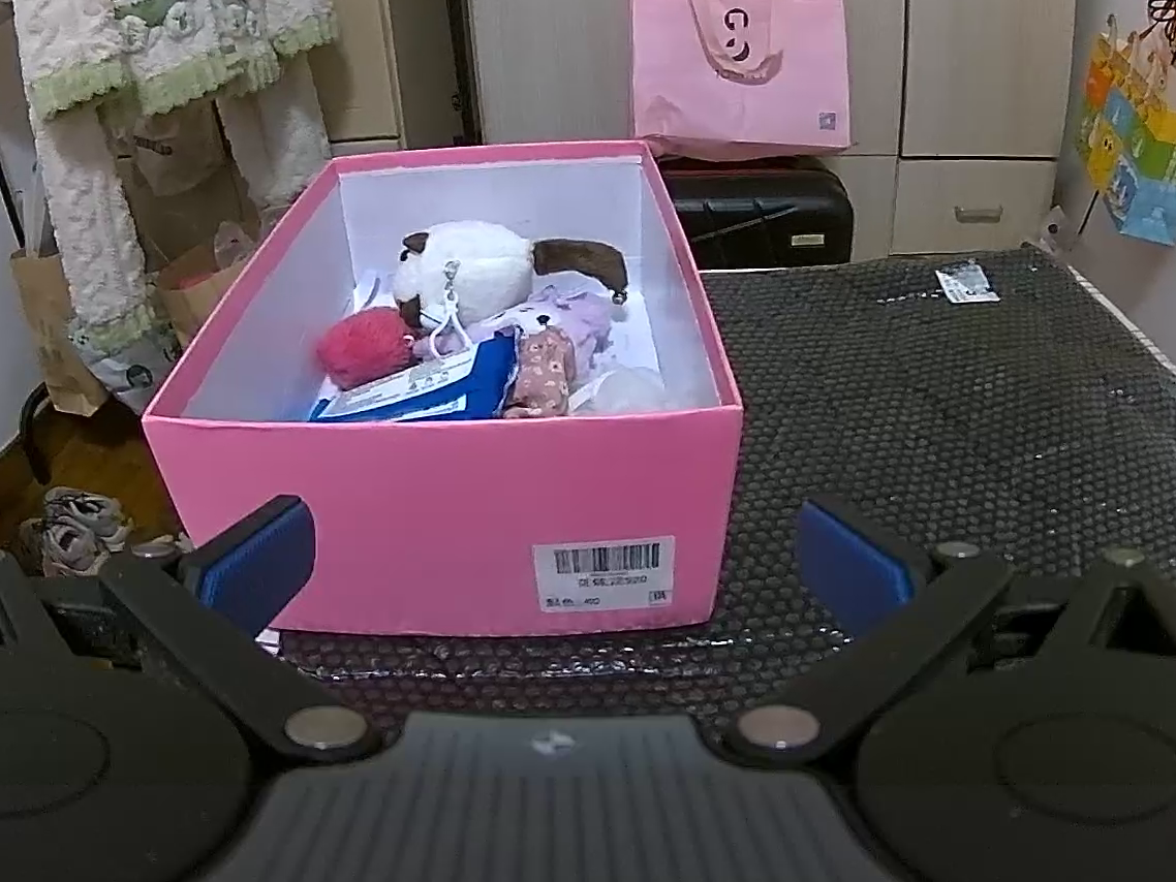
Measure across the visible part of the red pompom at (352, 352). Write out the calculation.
True size ≈ 5.5 cm
Opposite edges: (319, 366), (407, 330)
Size in pixels = sqrt((407 - 319)^2 + (366 - 330)^2) = 95 px
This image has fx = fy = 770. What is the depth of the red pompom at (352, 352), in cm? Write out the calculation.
Depth = focal length * true size / size in pixels = 770 * 5.5 / 95 = 44.6 cm
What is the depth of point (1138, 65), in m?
0.771
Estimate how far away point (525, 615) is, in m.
0.277
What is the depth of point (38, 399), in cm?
135.2
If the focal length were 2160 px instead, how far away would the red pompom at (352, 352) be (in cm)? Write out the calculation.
Depth = focal length * true size / size in pixels = 2160 * 5.5 / 95 = 125.1 cm
